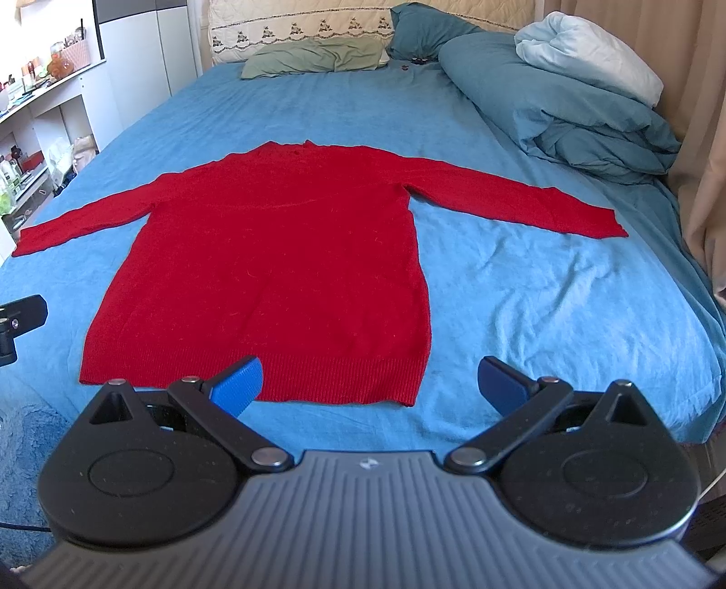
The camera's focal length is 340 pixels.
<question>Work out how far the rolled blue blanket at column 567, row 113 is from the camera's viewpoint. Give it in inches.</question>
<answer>Its depth is about 24.2 inches.</answer>
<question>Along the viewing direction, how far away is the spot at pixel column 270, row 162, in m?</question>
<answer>It's about 0.625 meters away.</answer>
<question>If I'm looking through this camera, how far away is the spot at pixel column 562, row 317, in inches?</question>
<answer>It's roughly 15.2 inches from the lens.</answer>
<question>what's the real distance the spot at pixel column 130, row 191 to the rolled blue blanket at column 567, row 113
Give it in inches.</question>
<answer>About 39.3 inches apart.</answer>
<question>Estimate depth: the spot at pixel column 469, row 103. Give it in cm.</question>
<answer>Close to 90.8 centimeters.</answer>
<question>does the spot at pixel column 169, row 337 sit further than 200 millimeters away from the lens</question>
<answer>Yes.</answer>
